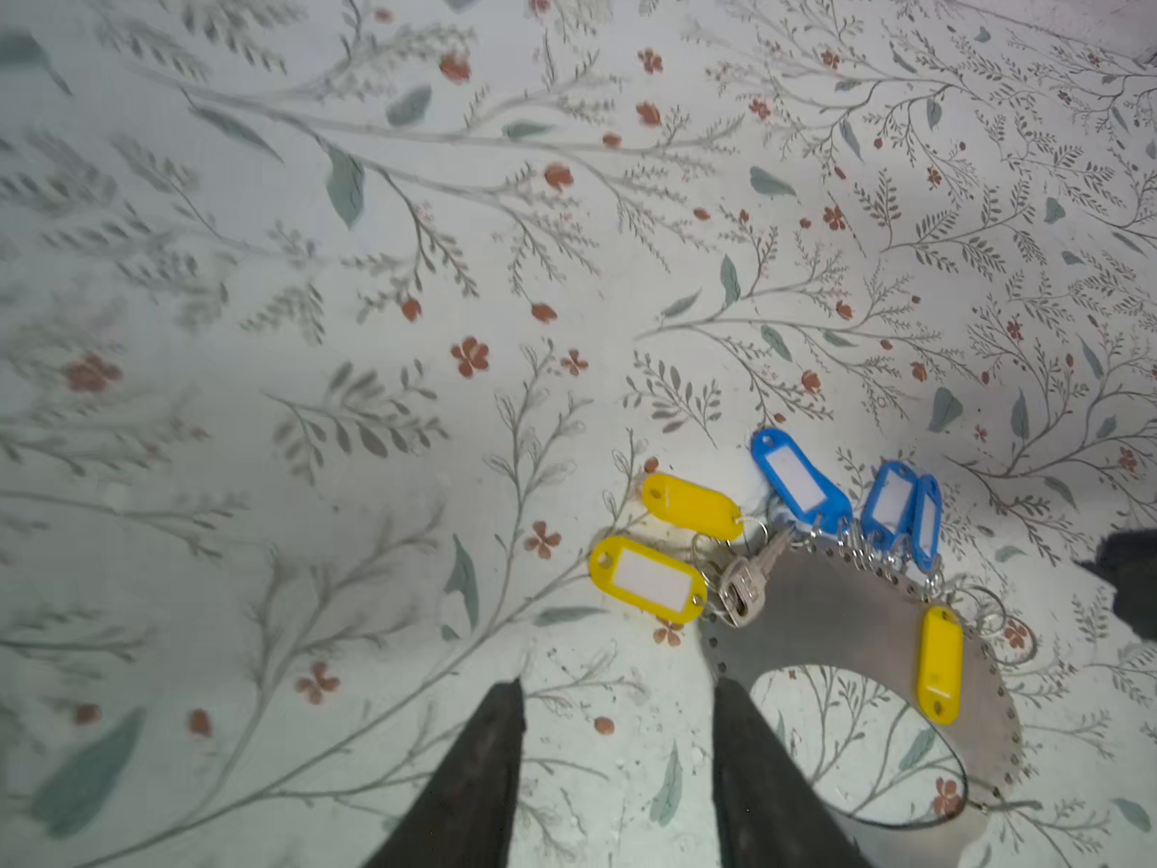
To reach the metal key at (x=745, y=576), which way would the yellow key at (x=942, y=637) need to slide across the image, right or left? left
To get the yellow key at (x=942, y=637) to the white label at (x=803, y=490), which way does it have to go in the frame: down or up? up
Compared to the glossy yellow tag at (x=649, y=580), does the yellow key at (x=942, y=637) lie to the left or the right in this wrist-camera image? right
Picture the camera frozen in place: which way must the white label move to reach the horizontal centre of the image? left
